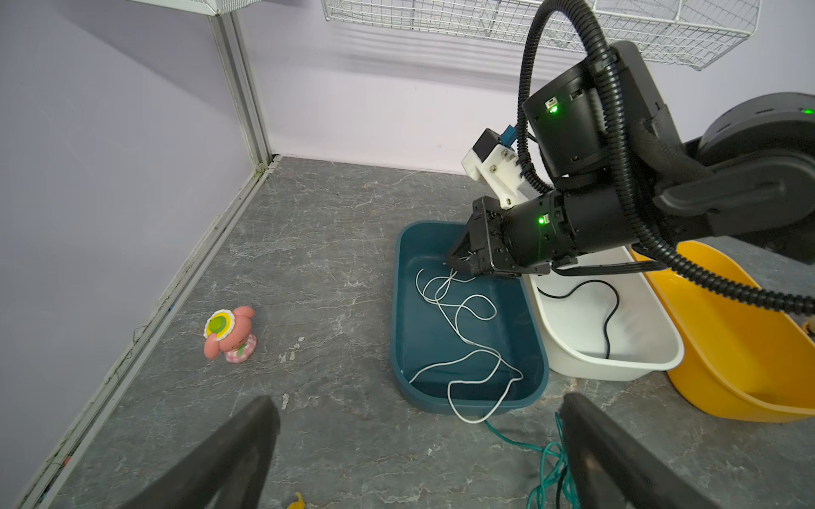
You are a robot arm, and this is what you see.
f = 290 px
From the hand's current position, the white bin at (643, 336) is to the right.
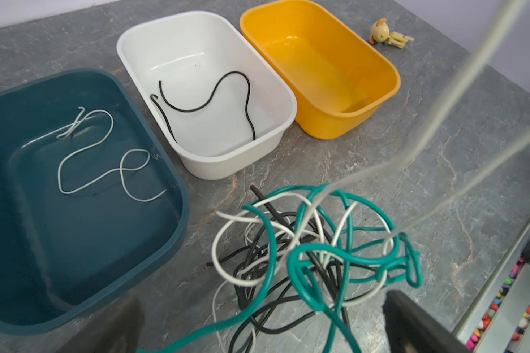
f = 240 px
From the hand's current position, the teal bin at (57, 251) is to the left.
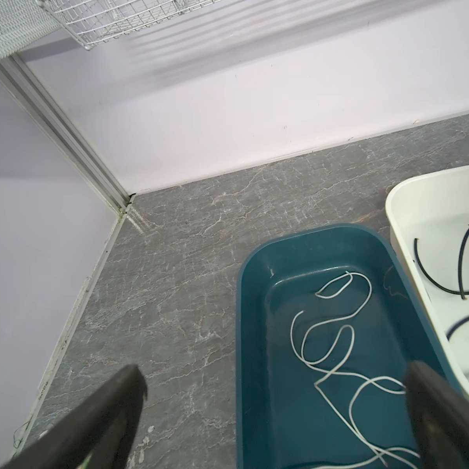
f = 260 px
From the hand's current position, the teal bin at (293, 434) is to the right.
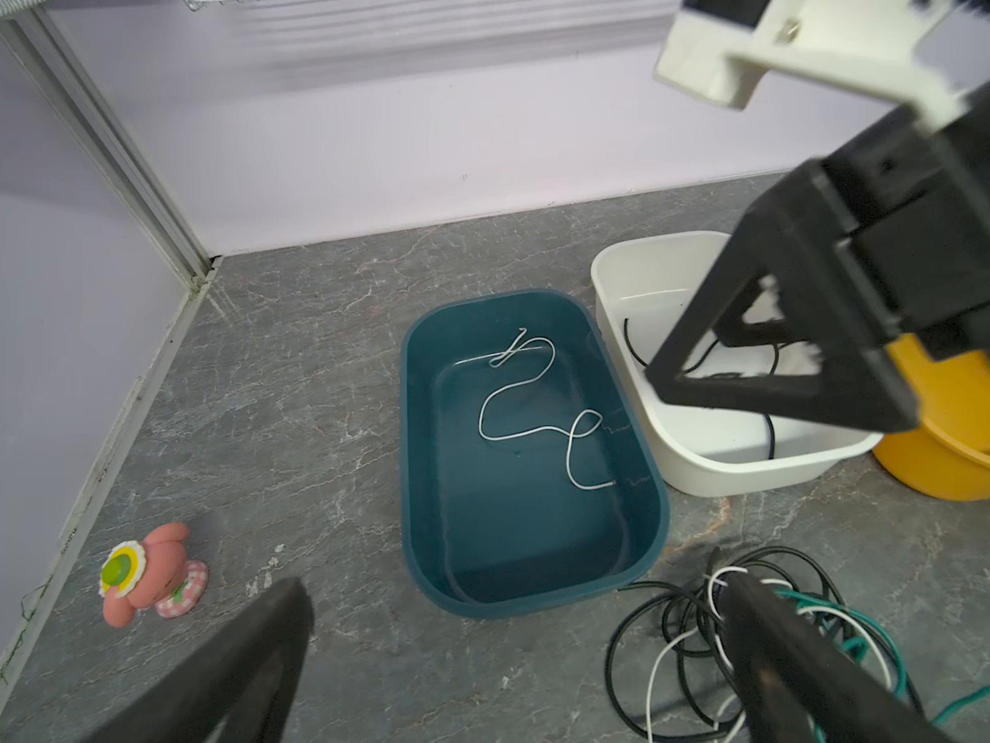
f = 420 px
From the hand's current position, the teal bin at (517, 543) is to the right.
